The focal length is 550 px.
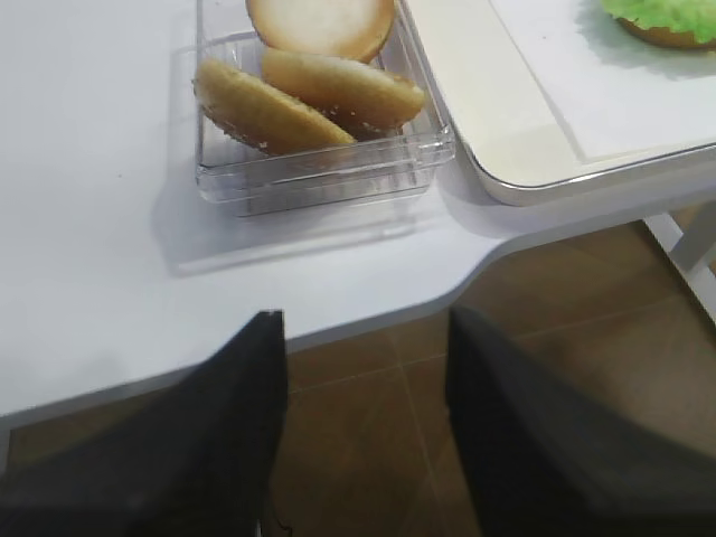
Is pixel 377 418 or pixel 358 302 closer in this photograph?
pixel 358 302

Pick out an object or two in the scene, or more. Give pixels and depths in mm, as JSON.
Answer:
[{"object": "spare buns", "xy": [307, 96], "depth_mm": 289}]

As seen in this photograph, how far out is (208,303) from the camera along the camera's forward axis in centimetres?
29.6

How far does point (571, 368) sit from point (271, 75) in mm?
981

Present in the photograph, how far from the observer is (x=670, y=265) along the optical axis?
1194mm

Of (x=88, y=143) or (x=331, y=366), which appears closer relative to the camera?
(x=88, y=143)

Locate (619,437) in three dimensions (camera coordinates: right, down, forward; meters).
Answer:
(0.032, 0.024, 0.068)

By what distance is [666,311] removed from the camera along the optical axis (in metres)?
1.140

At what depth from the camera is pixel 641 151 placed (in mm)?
335

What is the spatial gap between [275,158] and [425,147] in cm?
8.0

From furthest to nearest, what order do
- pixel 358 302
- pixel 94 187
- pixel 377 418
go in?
pixel 377 418 → pixel 94 187 → pixel 358 302

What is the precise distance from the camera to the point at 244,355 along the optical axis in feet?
0.307

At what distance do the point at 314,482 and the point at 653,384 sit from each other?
670mm

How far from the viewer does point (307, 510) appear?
0.976 metres

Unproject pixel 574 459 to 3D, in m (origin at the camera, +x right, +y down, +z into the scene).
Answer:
(0.024, 0.024, 0.061)

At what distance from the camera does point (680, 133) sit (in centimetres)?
34.1

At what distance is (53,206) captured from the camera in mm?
335

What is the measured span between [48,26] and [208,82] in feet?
0.835
